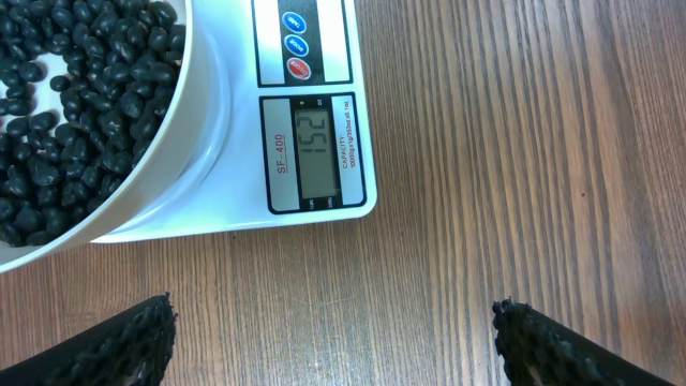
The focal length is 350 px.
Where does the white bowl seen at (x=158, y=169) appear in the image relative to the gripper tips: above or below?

Above.

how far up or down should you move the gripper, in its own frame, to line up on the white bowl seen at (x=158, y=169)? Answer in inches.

1.0 inches up.

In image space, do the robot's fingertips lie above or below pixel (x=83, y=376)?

Above.

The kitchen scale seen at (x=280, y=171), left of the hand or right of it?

Left.

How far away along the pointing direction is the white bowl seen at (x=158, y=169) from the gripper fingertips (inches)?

About 1.7 inches.

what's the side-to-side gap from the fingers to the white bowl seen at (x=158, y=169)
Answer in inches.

2.6 inches to the left.

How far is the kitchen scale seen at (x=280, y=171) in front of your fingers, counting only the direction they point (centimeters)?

About 11.1 centimeters.

